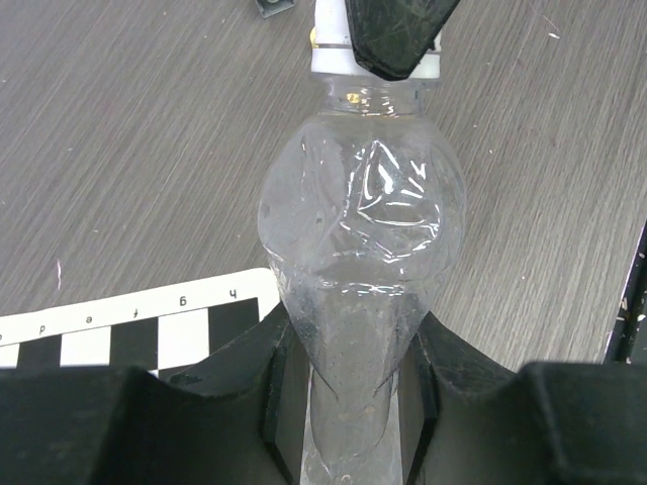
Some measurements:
[request] Given the surface at (522, 161) and the surface at (30, 282), return the one closer to the camera.
[reply] The surface at (522, 161), by the look of it.
[request] Need depth of the surface at (501, 327) from the camera.
[reply] Roughly 26.1 cm.
[request] What is the distance between the camera and the surface at (532, 240)?
[reply] About 27.3 cm.
[request] Report the depth value at the surface at (285, 244).
[reply] The depth is 10.3 cm.
[request] How far off is the surface at (515, 80) from whoever took this picture?
[reply] Approximately 31.4 cm.
[request] Depth of the surface at (465, 35) from the viewer?
[reply] Roughly 33.6 cm.
[request] How far apart, point to point, are the surface at (532, 240) and the surface at (515, 80)?
[reply] It's about 12.7 cm.
